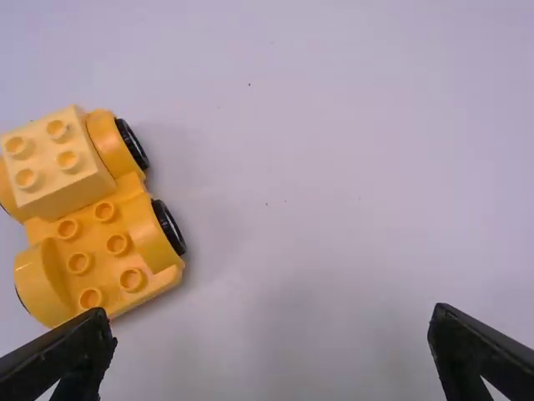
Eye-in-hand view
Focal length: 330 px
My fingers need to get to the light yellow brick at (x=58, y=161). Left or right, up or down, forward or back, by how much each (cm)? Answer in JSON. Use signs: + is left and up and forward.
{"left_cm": 8.1, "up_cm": 3.3, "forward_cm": 4.8}
